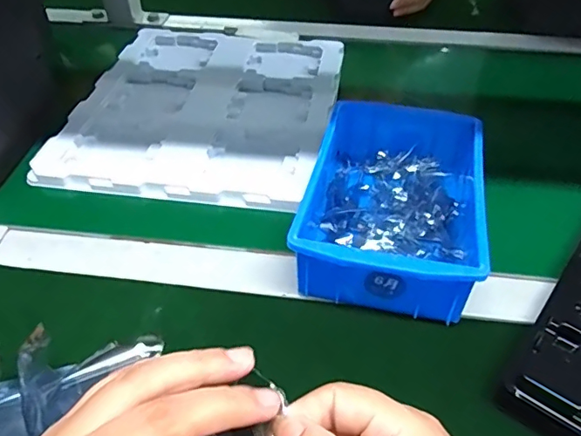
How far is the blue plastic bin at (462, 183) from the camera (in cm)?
42.0
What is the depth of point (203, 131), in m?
0.572
